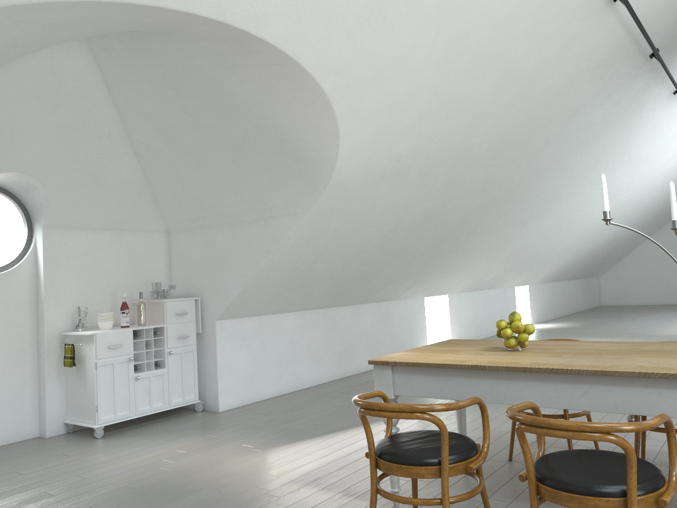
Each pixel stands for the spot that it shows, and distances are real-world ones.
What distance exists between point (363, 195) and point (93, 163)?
8.03 ft

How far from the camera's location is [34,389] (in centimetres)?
528

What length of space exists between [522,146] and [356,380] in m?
3.44

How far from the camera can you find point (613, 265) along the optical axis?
18.3 metres

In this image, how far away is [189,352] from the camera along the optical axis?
19.4 feet

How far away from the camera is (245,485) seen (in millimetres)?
3665

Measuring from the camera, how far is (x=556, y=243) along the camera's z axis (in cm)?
1162

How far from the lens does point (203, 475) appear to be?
3910mm

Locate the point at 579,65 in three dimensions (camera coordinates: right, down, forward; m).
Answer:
(2.42, -1.72, 5.89)

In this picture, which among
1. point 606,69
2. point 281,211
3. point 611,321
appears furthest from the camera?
point 611,321

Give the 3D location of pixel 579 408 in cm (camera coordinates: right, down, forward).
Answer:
(106, 76, 258)

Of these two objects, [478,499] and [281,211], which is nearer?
[478,499]

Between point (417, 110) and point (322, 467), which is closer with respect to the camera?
point (322, 467)

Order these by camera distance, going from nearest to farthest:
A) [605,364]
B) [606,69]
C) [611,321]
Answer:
[605,364], [606,69], [611,321]

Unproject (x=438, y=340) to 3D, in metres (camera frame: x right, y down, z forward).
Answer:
(3.98, 4.18, 23.44)

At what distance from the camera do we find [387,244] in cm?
683

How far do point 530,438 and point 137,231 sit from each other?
13.9ft

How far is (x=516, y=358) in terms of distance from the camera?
2.96 meters

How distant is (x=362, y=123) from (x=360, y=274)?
2.86 metres

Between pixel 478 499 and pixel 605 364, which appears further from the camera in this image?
pixel 478 499

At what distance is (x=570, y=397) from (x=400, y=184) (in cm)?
345

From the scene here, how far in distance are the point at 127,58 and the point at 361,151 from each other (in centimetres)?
193

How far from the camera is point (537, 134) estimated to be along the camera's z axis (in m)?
6.72
